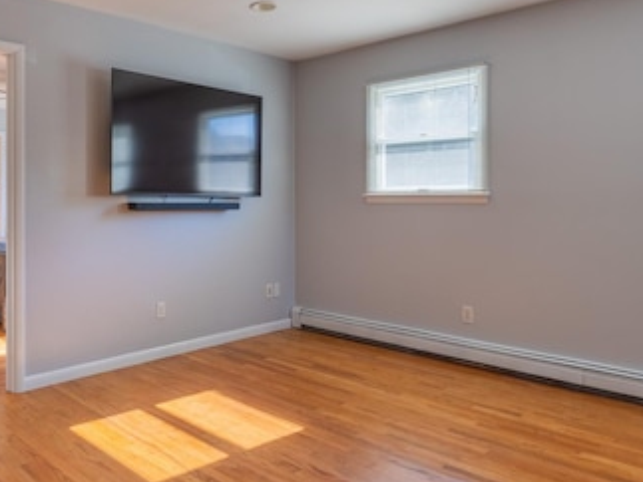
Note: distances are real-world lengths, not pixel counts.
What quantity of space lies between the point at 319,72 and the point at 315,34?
69 centimetres

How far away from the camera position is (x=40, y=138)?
10.5ft

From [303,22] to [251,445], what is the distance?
2924 mm

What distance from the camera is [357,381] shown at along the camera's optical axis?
3.91 meters

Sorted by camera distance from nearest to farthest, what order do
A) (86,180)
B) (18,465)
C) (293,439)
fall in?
(18,465), (293,439), (86,180)

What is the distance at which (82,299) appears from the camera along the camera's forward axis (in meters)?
3.54

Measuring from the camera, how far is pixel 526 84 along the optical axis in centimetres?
410

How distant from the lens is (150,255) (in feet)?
13.1

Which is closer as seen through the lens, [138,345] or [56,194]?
[56,194]

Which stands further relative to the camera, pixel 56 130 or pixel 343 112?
pixel 343 112

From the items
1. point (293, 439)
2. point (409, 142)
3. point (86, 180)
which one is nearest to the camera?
point (293, 439)

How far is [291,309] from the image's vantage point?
17.6 feet

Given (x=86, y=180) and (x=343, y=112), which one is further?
(x=343, y=112)

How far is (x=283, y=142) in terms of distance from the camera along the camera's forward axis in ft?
16.9

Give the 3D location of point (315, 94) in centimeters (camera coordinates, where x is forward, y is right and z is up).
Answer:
(511, -9, 136)

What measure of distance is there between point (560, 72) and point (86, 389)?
12.2 feet

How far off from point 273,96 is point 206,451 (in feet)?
10.8

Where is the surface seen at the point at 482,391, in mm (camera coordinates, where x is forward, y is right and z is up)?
(3900, 951, -926)

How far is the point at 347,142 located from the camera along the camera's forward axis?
4.94m

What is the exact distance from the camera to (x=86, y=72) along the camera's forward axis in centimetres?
343

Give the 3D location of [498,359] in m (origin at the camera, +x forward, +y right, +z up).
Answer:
(4.35, 1.17, -0.81)

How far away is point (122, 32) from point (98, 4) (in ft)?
1.00

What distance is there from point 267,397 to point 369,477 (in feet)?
3.31
